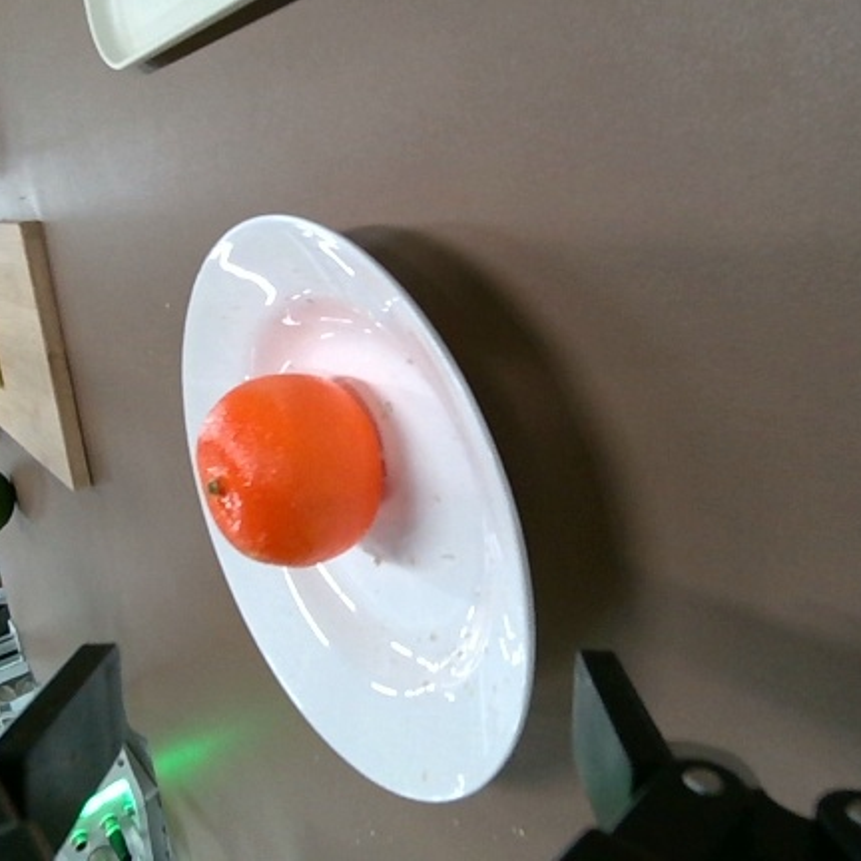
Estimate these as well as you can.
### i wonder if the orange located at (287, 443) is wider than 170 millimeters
No

